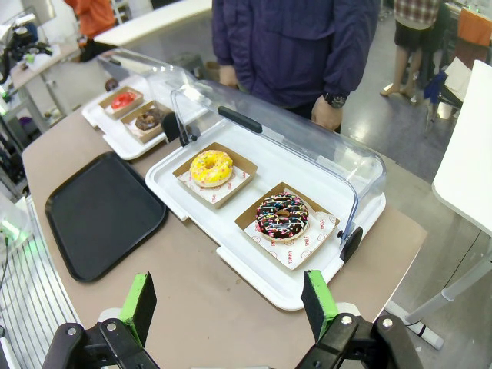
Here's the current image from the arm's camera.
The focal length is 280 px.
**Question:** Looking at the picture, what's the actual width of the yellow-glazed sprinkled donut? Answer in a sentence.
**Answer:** The real width of the yellow-glazed sprinkled donut is roughly 9.5 centimetres.

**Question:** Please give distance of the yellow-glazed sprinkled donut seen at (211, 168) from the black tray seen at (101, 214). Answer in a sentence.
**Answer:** The yellow-glazed sprinkled donut and the black tray are 28.5 centimetres apart.

